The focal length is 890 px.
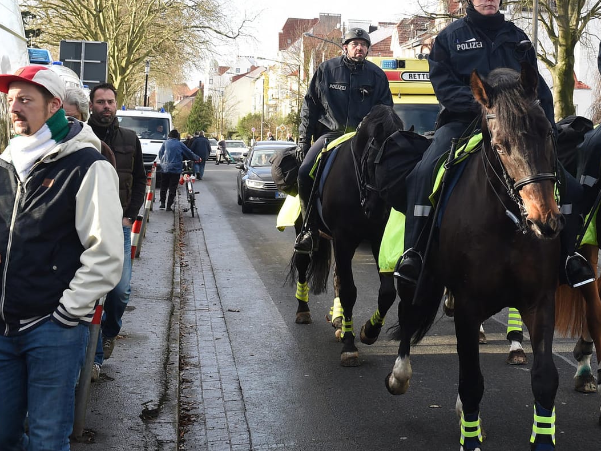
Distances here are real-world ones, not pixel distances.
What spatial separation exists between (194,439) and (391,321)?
3875 mm

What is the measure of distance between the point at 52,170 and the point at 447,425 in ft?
11.0

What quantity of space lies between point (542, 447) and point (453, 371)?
2.89 m

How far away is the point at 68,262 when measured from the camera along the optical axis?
3550 millimetres

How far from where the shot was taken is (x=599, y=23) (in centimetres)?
5832

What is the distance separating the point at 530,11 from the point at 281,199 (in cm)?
1985

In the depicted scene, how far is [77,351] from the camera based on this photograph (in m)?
3.61

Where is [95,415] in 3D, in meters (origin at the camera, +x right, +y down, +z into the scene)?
(-1.34, 1.24, 5.87)

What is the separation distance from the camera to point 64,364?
3.55 meters

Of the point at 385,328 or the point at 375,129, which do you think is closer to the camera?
the point at 375,129

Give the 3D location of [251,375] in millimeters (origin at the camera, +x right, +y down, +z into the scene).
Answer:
(-384, 1194, 7098)

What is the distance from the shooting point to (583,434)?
5588 millimetres

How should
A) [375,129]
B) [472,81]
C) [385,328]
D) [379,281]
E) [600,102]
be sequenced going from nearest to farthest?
[472,81], [375,129], [385,328], [379,281], [600,102]

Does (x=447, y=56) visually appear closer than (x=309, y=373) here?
Yes

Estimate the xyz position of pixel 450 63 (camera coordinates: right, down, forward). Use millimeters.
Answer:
(960, -1042, 5691)

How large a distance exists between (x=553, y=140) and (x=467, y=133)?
97 cm

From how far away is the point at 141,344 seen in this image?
25.9 feet

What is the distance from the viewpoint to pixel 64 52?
19.4m

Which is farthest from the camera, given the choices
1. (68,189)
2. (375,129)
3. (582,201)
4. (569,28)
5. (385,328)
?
(569,28)

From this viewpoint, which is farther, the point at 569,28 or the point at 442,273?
the point at 569,28

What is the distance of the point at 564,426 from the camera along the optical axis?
5.75 metres

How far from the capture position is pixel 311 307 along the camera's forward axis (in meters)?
9.97

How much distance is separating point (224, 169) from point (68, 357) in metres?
53.4
